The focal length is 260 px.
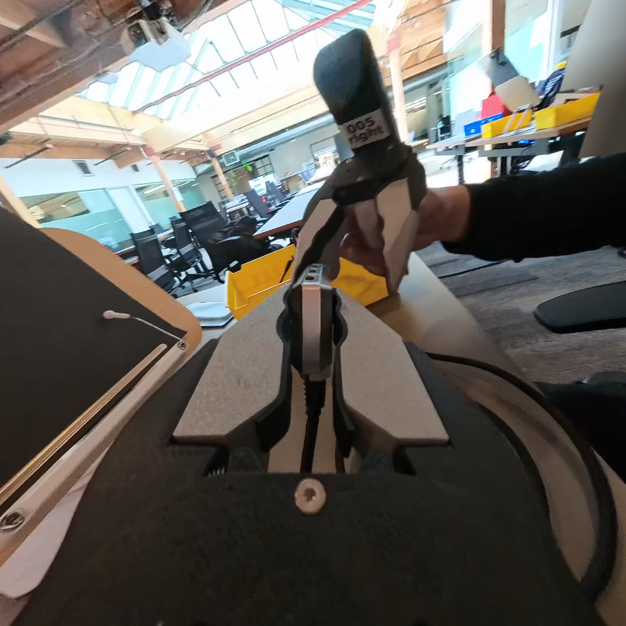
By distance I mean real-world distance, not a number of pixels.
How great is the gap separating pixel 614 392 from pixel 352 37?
0.511 meters

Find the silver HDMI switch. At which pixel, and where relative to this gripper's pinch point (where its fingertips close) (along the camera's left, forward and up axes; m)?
(313, 325), offset (-0.001, -0.044, -0.020)

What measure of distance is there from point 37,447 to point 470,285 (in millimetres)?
2034

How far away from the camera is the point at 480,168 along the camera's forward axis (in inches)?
168.62

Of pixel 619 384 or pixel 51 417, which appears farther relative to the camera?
pixel 619 384

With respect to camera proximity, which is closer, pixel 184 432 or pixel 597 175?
pixel 184 432

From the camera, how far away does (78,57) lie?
329.5cm

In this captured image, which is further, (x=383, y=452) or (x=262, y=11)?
(x=262, y=11)

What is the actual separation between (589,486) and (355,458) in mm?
156

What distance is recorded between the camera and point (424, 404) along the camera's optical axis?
0.072m

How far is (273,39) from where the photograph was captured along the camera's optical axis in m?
4.874

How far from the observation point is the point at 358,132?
232 millimetres

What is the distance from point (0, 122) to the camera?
3754 mm

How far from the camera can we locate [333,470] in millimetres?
231

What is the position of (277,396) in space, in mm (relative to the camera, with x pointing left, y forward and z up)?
(10, 74, -24)

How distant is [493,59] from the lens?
6.001ft

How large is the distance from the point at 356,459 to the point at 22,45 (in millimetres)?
5839

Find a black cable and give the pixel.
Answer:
(313,416)

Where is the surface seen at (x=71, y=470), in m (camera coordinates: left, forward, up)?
(0.189, 0.206, -0.123)
